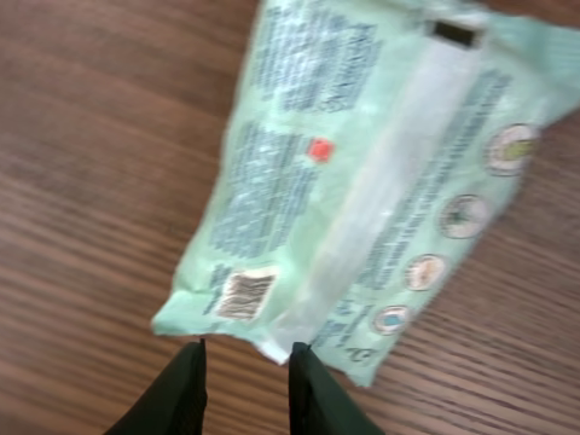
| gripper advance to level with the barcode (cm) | 3.7 |
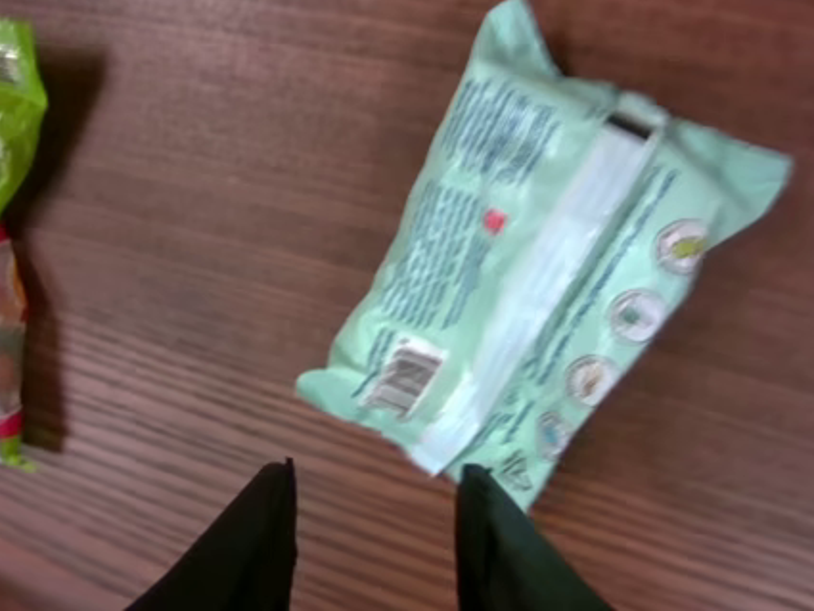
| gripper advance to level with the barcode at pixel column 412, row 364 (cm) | 6.8 |
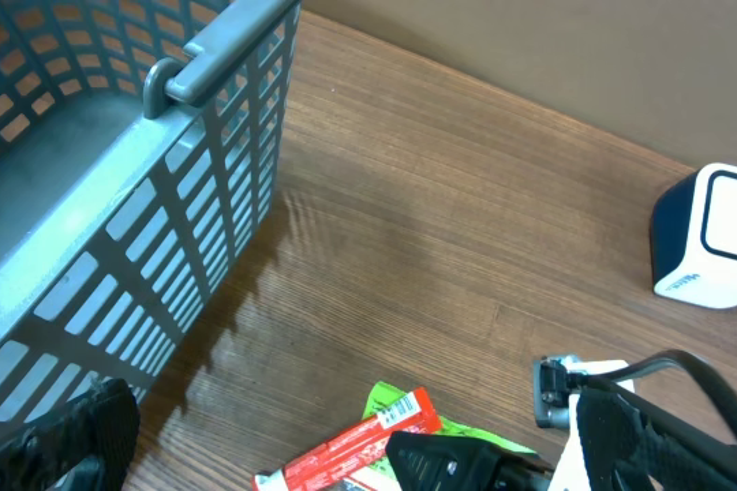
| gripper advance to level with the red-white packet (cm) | 16.3 |
